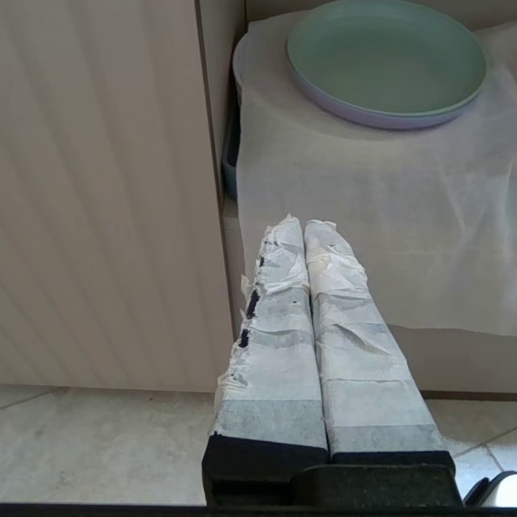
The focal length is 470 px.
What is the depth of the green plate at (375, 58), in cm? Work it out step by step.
True span ≈ 19.0 cm
Edge pixels: (289, 58), (485, 58)
Span in pixels = 485 - 289 = 196 px
Distance = focal length × true span / span in pixels = 470 × 19.0 / 196 = 45.6 cm
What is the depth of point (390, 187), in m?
0.40
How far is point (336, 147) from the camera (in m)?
0.39
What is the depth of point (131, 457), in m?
0.68
